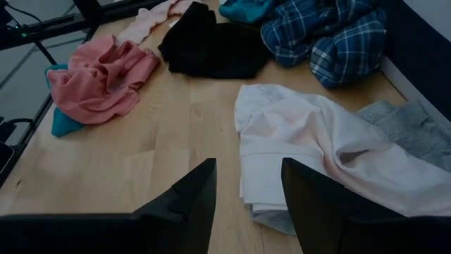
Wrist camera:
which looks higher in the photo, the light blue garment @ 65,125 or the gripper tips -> In the photo, the light blue garment @ 65,125 appears higher than the gripper tips.
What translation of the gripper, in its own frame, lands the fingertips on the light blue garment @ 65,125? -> In the gripper frame, the offset from the fingertips to the light blue garment @ 65,125 is 24.0 centimetres to the left, 5.5 centimetres down and 20.6 centimetres forward.
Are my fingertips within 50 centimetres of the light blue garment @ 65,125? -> Yes.
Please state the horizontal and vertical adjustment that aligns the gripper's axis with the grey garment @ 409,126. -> In the end effector's frame, pointing the fingers straight at the grey garment @ 409,126 calls for a shift of 16.6 centimetres to the right and 2.0 centimetres down.
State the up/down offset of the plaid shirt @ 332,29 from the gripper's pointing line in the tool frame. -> Estimate: 7.1 centimetres up.
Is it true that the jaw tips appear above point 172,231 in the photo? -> Yes.
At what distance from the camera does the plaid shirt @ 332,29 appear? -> Approximately 28.6 centimetres.
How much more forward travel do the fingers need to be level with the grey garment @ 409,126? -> Approx. 11.0 centimetres.
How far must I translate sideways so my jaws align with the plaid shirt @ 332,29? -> 12.3 centimetres to the right to line up with the plaid shirt @ 332,29.
